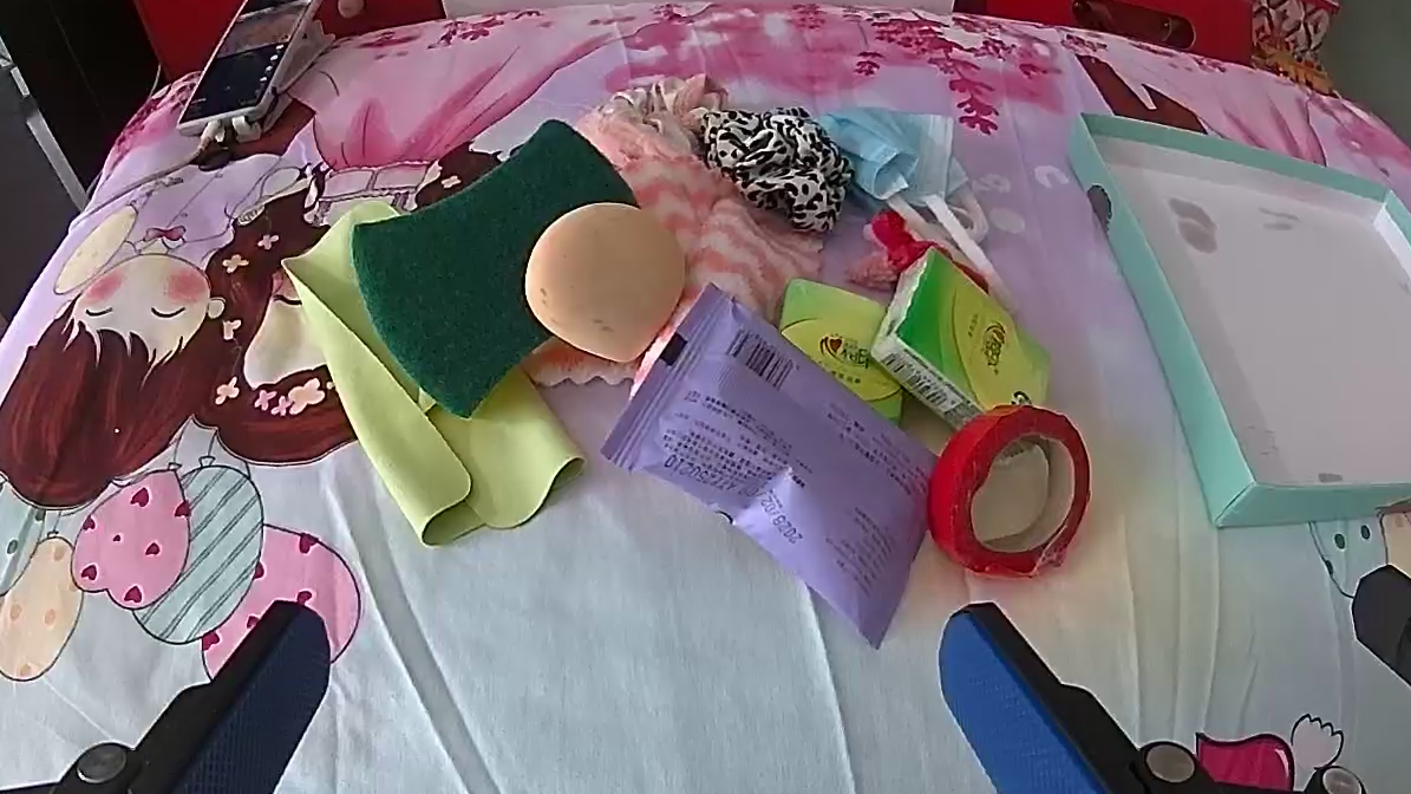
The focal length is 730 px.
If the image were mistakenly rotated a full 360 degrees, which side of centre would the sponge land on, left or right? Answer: left
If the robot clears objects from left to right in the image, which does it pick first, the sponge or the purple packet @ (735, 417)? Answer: the sponge
